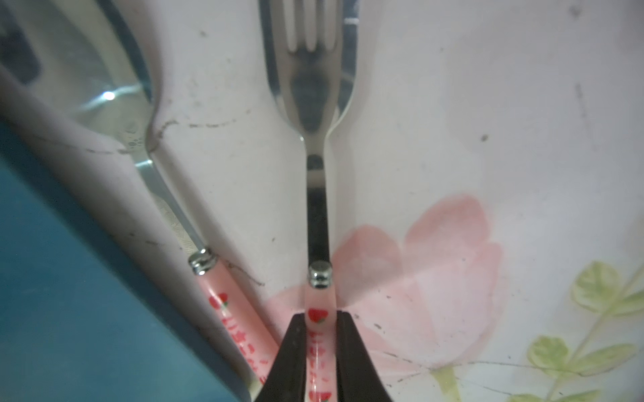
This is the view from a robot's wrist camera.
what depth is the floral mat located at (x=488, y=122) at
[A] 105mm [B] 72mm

[B]

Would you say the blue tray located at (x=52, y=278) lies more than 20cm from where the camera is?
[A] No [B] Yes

[A]

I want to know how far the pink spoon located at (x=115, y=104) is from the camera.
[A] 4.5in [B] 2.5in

[B]

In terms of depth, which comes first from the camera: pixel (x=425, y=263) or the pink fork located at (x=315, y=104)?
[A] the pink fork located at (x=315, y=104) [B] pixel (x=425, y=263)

[A]

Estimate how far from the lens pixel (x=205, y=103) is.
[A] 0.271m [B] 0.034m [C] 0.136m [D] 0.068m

[D]

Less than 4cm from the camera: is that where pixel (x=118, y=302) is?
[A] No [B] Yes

[A]

